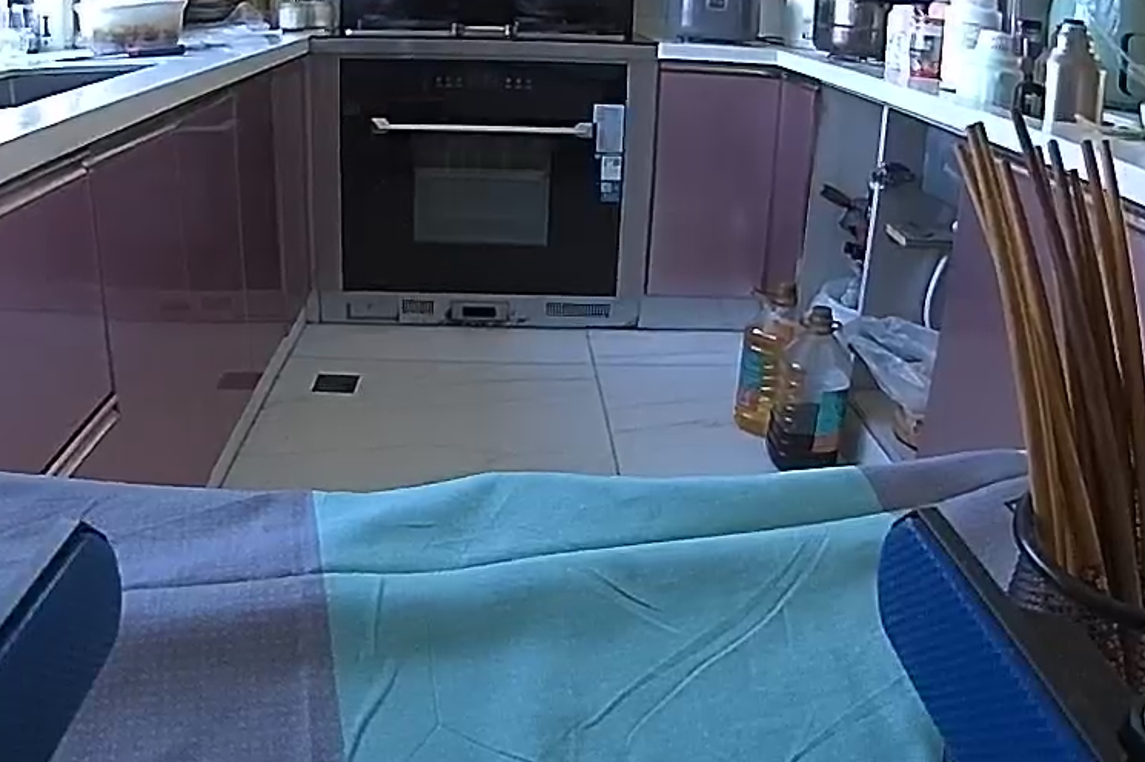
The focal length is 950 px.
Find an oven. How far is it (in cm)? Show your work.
Pixel: (483, 175)
Opposite edges: (480, 323), (486, 40)
Size in pixels = √((486 − 480)² + (323 − 40)²) = 283 px
Physical size ≈ 74.6 cm
Distance from the camera = focal length × physical size / size in pixels = 950 × 74.6 / 283 = 250.4 cm
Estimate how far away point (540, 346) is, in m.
2.408
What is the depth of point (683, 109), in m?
2.359
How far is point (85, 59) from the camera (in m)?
1.725
